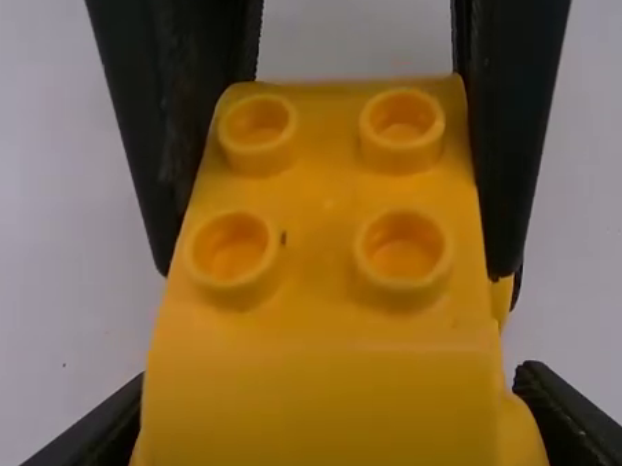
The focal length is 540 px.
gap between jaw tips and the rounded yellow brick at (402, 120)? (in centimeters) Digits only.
5.4

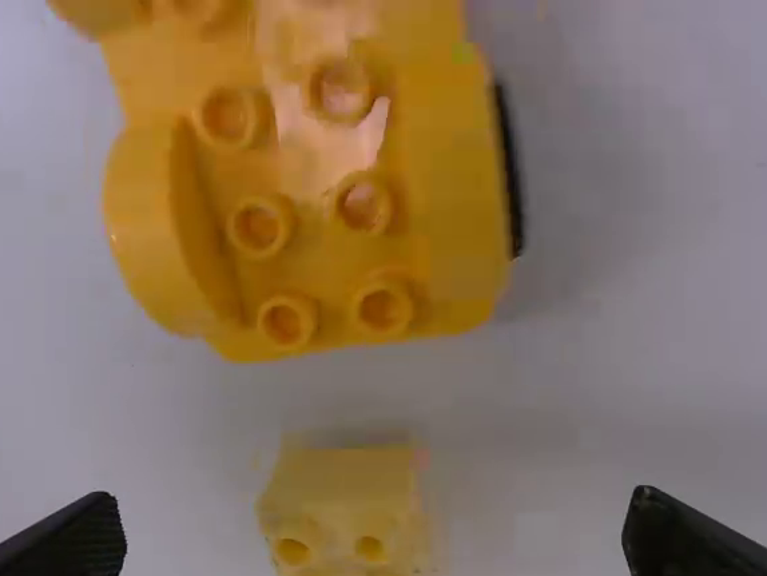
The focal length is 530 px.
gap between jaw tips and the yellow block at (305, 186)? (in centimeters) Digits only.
5.9

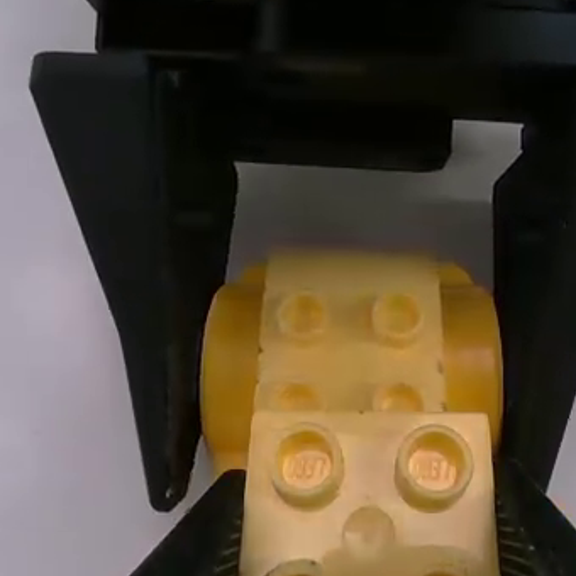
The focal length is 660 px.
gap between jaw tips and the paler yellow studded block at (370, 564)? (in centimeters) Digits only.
1.6

